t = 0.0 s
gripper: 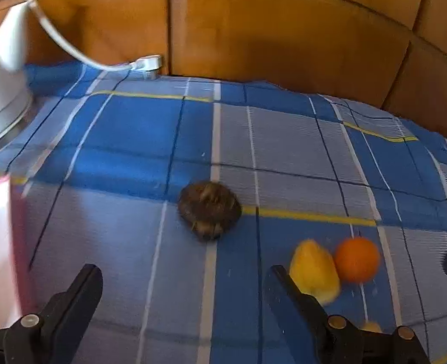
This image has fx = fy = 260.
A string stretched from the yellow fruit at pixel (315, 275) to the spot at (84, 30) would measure 41 centimeters.
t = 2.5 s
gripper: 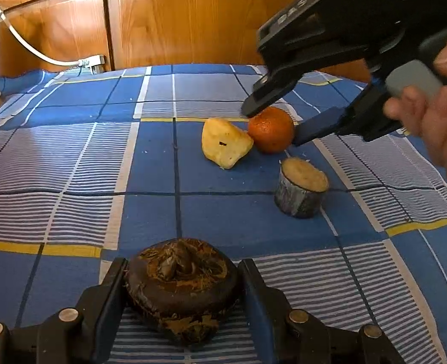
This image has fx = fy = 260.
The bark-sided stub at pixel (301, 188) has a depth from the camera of 15 centimeters.
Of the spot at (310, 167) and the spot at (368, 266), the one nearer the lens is the spot at (368, 266).
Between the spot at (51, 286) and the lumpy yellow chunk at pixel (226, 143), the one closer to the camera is the spot at (51, 286).
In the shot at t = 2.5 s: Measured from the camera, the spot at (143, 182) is 17 centimeters away.
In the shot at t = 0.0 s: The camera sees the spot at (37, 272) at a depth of 14 centimeters.
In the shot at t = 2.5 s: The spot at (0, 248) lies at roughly 10 centimeters from the camera.
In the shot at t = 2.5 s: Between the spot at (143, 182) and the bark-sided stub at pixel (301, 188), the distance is 10 centimeters.
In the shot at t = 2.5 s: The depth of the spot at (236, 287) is 10 centimeters.
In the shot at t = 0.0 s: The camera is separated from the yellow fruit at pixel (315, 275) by 16 centimeters.
